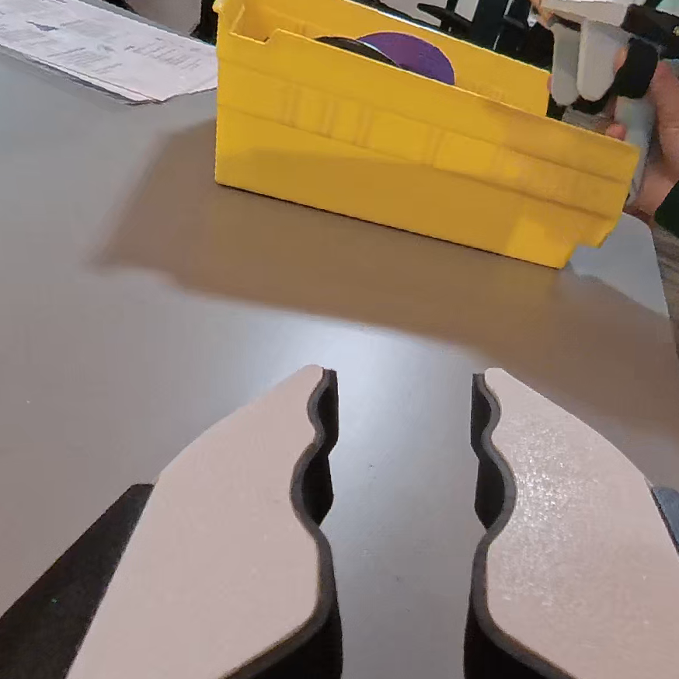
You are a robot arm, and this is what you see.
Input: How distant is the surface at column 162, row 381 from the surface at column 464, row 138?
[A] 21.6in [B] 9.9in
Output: B
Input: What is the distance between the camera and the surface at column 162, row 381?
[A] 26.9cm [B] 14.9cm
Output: A
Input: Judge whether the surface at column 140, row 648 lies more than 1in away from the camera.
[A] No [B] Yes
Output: B
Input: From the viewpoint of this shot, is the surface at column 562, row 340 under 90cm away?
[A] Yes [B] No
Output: A
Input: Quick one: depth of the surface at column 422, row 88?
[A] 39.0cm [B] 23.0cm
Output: A
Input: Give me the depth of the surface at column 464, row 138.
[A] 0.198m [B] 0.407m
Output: B
